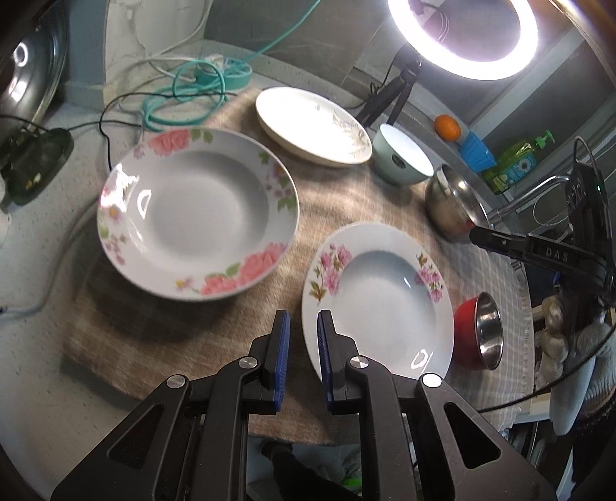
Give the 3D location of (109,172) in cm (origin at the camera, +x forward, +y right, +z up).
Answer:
(21.1, -24.7, 10.6)

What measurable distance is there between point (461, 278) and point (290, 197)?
1.147 feet

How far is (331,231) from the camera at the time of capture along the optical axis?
0.27m

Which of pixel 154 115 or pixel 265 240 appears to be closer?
pixel 265 240

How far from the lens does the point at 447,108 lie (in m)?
0.46

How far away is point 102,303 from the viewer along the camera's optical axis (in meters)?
0.14

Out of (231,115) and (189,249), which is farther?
(231,115)

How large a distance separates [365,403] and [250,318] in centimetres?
14.4

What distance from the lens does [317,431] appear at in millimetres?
164

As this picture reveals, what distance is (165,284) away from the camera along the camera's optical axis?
14.6 cm

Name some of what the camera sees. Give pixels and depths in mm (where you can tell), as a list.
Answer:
- ring light [462,34]
- rose-patterned plate [196,215]: 211 mm

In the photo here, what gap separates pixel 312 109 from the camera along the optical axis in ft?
1.12

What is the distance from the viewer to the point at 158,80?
288 millimetres

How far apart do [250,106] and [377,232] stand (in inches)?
9.93

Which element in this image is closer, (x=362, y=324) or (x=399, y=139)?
(x=362, y=324)

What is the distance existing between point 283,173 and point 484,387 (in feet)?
1.48

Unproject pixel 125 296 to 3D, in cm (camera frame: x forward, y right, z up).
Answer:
(15.1, -14.5, -3.3)

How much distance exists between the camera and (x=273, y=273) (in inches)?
8.47
